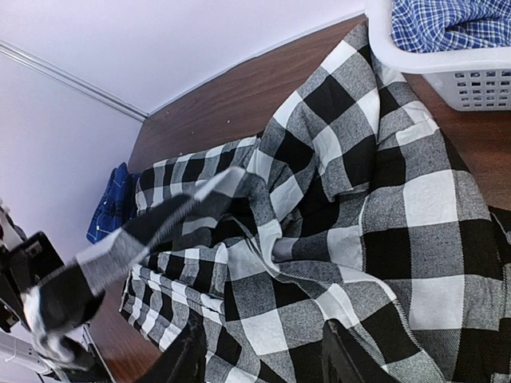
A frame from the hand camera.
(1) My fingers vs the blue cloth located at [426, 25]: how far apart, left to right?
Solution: Right: 3.6 inches.
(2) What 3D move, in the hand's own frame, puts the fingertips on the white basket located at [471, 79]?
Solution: Right: 5.1 inches, then up: 4.0 inches, then forward: 3.1 inches.
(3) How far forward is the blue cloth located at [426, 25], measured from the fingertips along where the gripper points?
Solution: 3.0 inches.
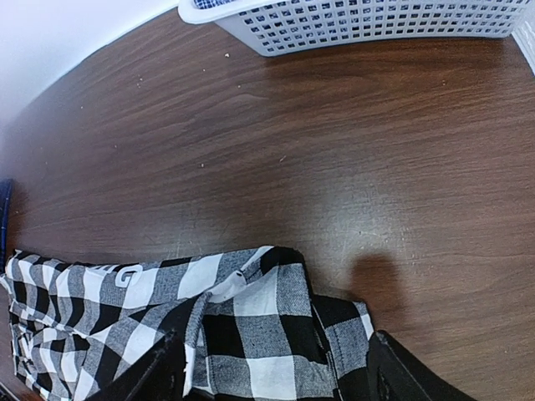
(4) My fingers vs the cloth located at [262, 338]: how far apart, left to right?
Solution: Left: 0.3 inches.
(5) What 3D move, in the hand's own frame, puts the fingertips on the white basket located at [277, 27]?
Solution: Right: 0.1 inches, then up: 5.4 inches, then forward: 7.4 inches.
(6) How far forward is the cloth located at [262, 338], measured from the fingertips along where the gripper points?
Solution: 3.1 inches.
